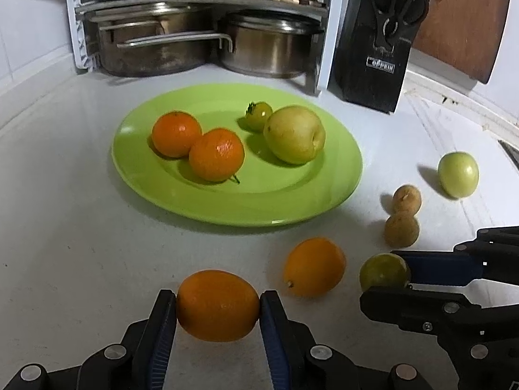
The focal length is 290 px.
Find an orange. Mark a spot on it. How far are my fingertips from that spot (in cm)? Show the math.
Where the fingertips would meet: pixel (217, 299), depth ≈ 13.1 cm
Orange: pixel (216, 305), depth ≈ 11.0 cm
Ahead = object depth - fingertip depth = 11.0 - 13.1 = -2.1 cm
Right of the fingertips ≈ 0.0 cm
Down from the fingertips ≈ -0.3 cm
Straight-line distance = √(ahead² + right² + down²) = √((-2.1)² + 0.0² + (-0.3)²) = 2.1 cm
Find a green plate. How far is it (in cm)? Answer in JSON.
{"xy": [274, 192], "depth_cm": 21.1}
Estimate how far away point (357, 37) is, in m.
0.297
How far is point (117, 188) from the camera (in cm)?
22.2
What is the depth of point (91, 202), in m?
0.212
